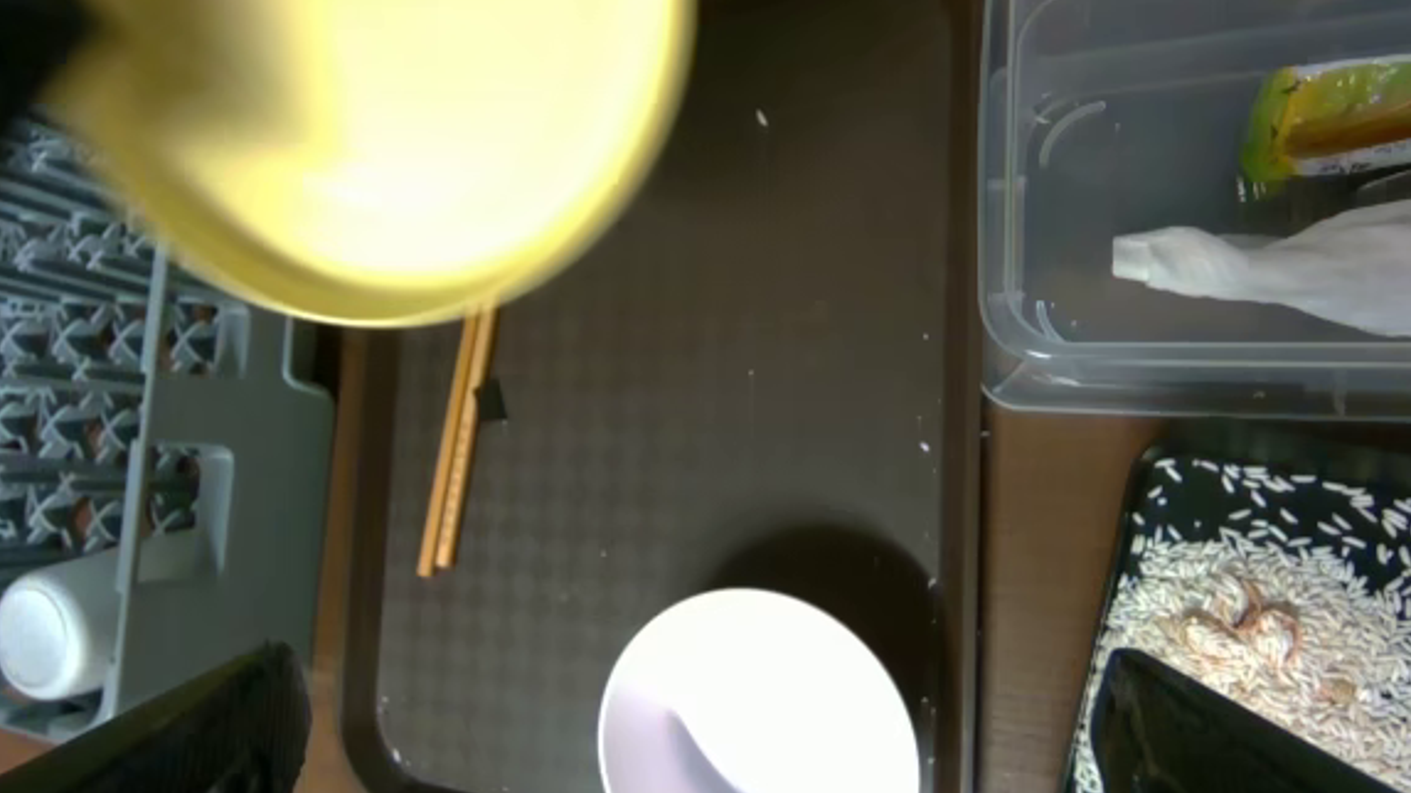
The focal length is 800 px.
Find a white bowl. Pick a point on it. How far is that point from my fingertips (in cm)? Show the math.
Where the fingertips would meet: at (688, 719), depth ≈ 9.5 cm
White bowl: at (759, 762), depth ≈ 32.3 cm
Forward = object depth - fingertip depth = 32.3 - 9.5 = 22.8 cm
Right of the fingertips ≈ 2.8 cm
Down from the fingertips ≈ 10.2 cm
Total distance = √(forward² + right² + down²) = √(22.8² + 2.8² + 10.2²) = 25.1 cm
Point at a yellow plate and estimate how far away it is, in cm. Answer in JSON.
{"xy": [377, 144], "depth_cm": 22.9}
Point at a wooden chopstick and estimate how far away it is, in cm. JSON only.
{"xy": [446, 498], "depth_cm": 39.2}
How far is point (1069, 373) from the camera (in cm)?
29.8
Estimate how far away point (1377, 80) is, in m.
0.25
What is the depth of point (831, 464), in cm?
33.1
